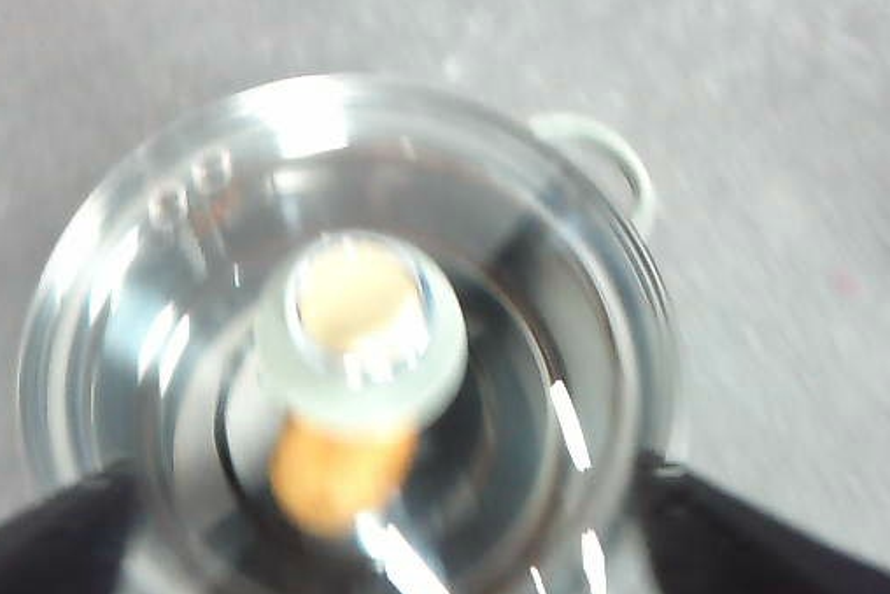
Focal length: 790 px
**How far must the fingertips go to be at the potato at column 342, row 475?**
17.0 centimeters.

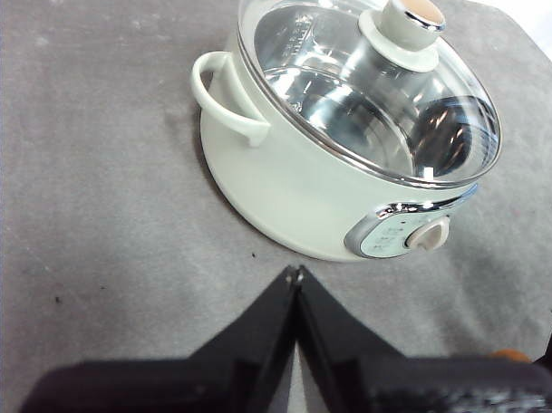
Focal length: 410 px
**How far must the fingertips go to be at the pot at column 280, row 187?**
17.4 centimeters.

